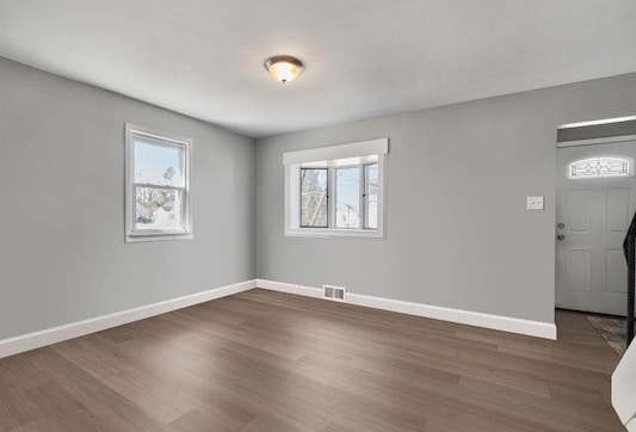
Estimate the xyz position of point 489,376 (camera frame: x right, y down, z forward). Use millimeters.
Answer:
(1162, 1091, 2097)

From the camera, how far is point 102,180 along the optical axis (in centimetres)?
285

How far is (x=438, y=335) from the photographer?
2841 mm

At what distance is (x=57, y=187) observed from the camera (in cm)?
255

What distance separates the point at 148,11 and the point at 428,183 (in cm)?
290

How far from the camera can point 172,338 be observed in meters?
2.65

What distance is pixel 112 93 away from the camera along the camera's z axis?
115 inches

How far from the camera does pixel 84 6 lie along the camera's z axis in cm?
169

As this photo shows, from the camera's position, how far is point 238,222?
439 cm

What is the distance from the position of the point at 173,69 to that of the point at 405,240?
9.43 feet

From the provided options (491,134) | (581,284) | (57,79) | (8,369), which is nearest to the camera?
(8,369)

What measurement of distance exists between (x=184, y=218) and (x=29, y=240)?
1483mm

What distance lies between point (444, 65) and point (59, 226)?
353 centimetres

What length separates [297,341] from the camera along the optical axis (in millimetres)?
2625

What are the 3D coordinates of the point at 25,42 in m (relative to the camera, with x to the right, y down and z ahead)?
(-2.05, -1.22, 2.03)

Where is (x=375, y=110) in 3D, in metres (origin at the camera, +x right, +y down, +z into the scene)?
(0.65, -1.20, 3.48)

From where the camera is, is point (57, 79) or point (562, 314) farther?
point (562, 314)

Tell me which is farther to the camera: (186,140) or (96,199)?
(186,140)

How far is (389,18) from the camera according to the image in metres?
1.87

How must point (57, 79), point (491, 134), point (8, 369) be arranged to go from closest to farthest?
point (8, 369), point (57, 79), point (491, 134)

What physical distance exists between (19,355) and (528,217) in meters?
4.52

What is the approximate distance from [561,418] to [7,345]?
148 inches

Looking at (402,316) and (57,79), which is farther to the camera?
(402,316)
